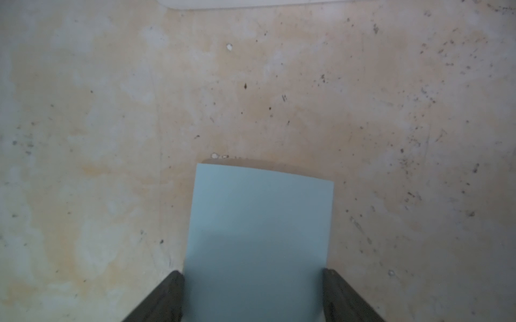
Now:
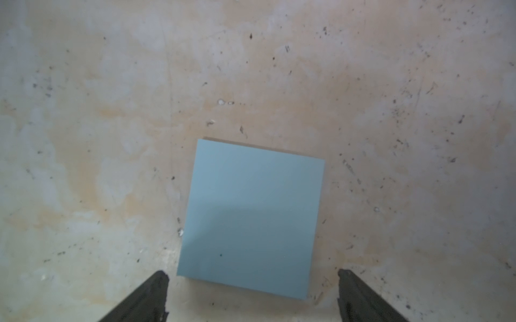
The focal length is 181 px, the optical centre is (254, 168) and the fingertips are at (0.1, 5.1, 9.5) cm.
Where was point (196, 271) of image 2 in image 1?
out of view
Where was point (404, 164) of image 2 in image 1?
[418, 219]
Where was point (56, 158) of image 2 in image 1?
[32, 222]
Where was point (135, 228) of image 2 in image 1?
[117, 302]
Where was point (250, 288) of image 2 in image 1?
out of view
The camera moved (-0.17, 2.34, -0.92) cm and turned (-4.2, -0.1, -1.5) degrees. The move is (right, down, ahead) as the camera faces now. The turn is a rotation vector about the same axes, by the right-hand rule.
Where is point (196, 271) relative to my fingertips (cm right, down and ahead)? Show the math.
Match in image 1: out of view, so can't triangulate
Depth by eye ~ 10.0 cm
Right of the camera ~ -3.2 cm
Down from the camera ~ 5.3 cm
From the fingertips = (right, down, depth) - fingertips = (-3.2, 5.3, 10.0) - (0.1, 5.1, 9.5) = (-3.3, 0.2, 0.5) cm
Is that point where the fingertips would close? maybe
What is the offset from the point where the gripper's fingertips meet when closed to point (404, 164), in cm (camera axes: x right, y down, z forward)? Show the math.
Match in image 1: (418, 219)
Lens distortion: small
With the camera's turn undone = (418, 219) rotated by (4.2, 0.1, 1.5) degrees = (414, 209)
Shift in y = 209 - 164 = 45 px
Pixels from centre = 209 - 168 = 41 px
Depth = (focal length * move down - pixels from centre * move ahead) / shift = (181 * 2.34 - 41 * (-0.92)) / 45 = (423.54 - (-37.72)) / 45 = 461.26 / 45 = 10.3 cm
Right of the camera = (x - centre x) * depth / focal length = (404 - 254) * 10.3 / 181 = 8.5 cm
Down from the camera = (y - centre y) * depth / focal length = (164 - 168) * 10.3 / 181 = -0.2 cm
From the fingertips = (right, down, depth) - fingertips = (8.5, -0.2, 10.3) - (0.1, 5.1, 9.5) = (8.4, -5.3, 0.8) cm
Is that point where the fingertips would close? no
